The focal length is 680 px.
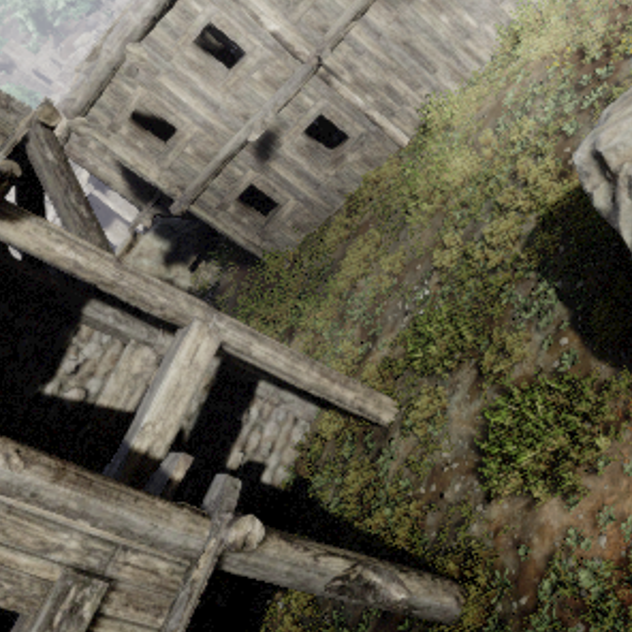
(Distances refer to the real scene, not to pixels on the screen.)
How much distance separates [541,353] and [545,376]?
80cm

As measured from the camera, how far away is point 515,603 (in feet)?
22.3

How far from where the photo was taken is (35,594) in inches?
213

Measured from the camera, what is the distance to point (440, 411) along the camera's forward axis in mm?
9298

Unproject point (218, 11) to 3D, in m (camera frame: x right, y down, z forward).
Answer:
(-1.78, -5.97, 13.85)

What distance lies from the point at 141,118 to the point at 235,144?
305 centimetres

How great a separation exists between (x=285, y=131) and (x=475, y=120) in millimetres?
4501

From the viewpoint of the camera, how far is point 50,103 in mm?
11131

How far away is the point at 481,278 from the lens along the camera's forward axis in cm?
1015

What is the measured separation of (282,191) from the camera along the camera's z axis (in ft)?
53.4

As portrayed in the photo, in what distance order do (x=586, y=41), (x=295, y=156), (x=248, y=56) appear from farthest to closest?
1. (x=295, y=156)
2. (x=248, y=56)
3. (x=586, y=41)

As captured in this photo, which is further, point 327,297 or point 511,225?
point 327,297

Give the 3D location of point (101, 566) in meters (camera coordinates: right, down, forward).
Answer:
(-1.52, 1.87, 5.69)

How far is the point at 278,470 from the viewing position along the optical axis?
11.8 m

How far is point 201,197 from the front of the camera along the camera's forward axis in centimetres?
1655

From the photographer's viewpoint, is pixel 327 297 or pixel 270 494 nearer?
pixel 270 494

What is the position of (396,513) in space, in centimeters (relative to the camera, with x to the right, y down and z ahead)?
(110, 258, 904)

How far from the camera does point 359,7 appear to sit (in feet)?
43.6

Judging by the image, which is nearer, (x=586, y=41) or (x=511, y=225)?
(x=511, y=225)

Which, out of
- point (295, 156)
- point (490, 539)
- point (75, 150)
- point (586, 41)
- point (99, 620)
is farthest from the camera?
point (75, 150)

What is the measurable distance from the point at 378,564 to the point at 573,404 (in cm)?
264

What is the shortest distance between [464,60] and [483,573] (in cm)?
1051

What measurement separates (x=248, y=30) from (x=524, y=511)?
10910mm
